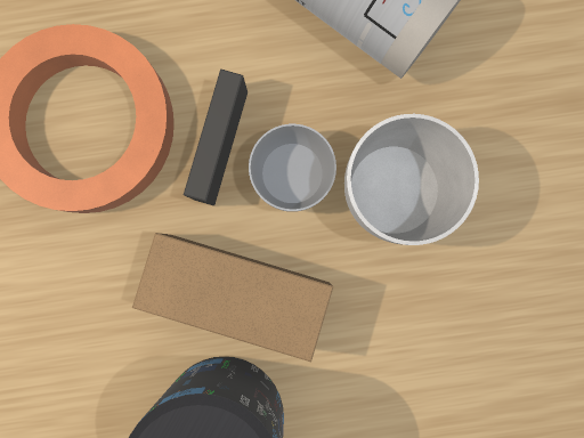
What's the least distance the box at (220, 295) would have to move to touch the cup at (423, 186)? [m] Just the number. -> 0.036
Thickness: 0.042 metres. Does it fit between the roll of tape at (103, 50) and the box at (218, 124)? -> No.
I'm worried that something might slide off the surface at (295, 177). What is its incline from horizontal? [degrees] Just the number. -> 0
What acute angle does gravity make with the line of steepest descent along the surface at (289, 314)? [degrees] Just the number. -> 90
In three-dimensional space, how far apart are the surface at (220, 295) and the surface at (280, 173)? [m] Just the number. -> 0.090
